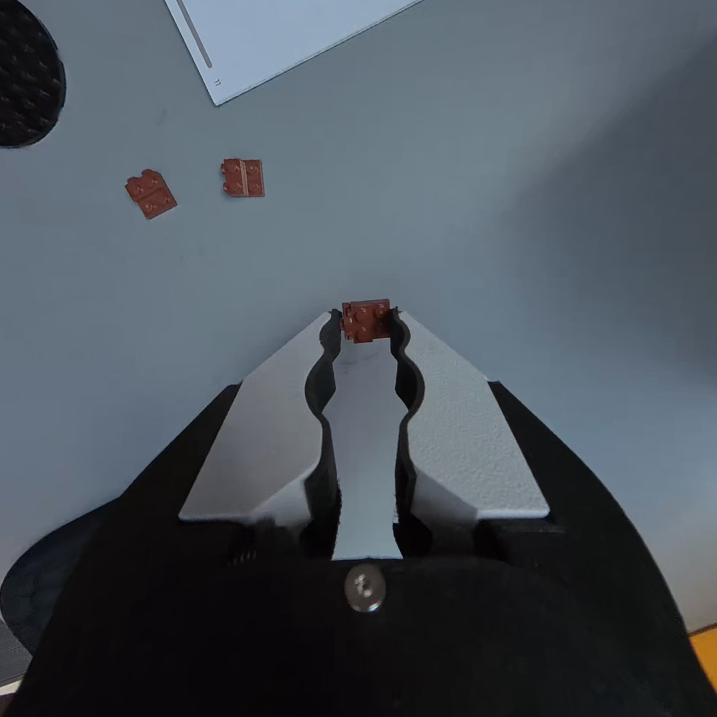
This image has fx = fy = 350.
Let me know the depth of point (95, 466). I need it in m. 0.211
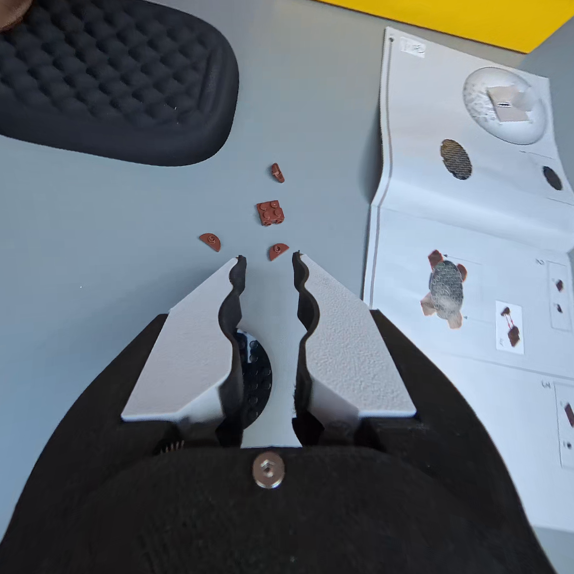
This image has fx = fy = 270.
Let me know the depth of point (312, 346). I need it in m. 0.082
